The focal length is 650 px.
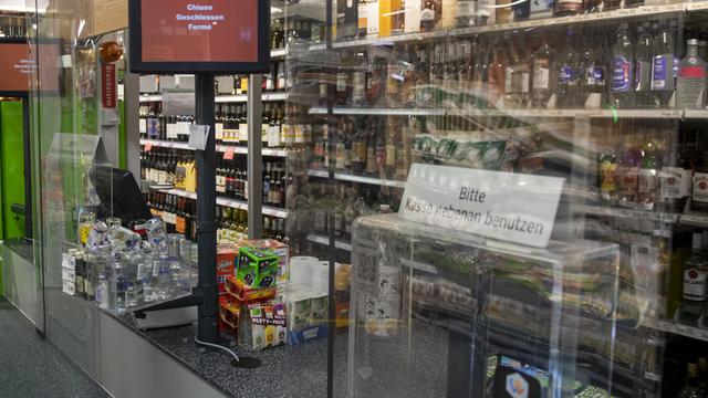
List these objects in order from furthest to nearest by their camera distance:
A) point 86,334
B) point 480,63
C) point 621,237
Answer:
point 86,334 > point 480,63 > point 621,237

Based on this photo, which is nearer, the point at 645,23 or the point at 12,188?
the point at 645,23

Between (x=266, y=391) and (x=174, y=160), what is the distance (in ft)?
18.9

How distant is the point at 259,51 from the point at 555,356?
1.51m

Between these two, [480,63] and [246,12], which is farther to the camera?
[246,12]

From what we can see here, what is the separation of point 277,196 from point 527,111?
15.0 feet

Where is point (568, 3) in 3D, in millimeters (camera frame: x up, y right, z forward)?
(780, 855, 2594)

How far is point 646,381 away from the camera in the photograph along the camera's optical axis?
118 cm

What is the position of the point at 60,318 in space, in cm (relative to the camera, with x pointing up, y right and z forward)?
(-69, -169, 374)

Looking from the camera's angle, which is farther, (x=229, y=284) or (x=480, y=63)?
(x=229, y=284)

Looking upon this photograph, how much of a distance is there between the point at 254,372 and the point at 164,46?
1.13 m

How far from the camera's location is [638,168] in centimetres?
116

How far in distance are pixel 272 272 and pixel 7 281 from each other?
13.0 ft

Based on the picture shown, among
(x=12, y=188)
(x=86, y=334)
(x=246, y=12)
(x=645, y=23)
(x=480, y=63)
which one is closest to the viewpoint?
(x=480, y=63)

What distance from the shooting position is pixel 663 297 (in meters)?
1.25

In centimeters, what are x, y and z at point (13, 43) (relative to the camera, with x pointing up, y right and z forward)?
(131, -286, 546)

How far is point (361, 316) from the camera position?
1415 millimetres

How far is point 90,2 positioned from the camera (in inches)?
114

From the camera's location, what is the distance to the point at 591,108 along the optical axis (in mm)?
1138

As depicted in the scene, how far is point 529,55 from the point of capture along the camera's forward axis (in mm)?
1372

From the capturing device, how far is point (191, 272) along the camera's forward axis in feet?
8.87

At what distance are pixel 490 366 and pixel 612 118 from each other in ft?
1.64

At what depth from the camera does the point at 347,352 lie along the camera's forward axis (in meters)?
1.45
